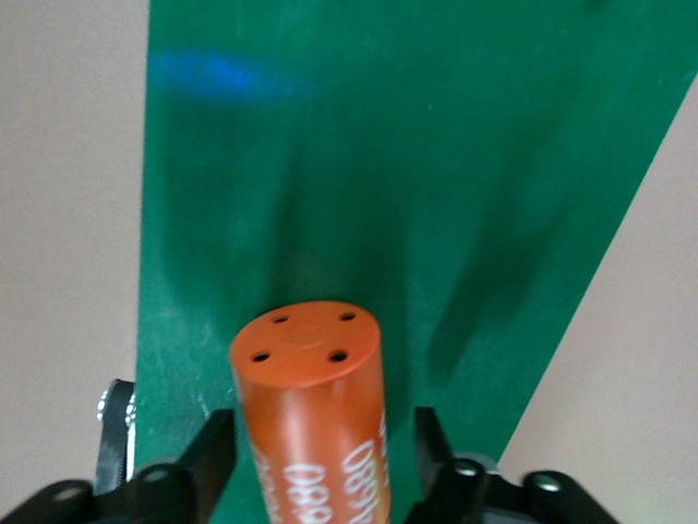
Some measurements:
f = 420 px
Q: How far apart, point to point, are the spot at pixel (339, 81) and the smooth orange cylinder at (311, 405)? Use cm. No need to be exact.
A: 9 cm
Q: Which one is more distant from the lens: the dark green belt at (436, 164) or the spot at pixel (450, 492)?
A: the dark green belt at (436, 164)
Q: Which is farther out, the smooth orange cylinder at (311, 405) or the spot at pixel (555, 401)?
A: the spot at pixel (555, 401)
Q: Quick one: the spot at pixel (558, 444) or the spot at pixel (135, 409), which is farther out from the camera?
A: the spot at pixel (558, 444)
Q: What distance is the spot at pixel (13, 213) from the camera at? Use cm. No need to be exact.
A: 20 cm
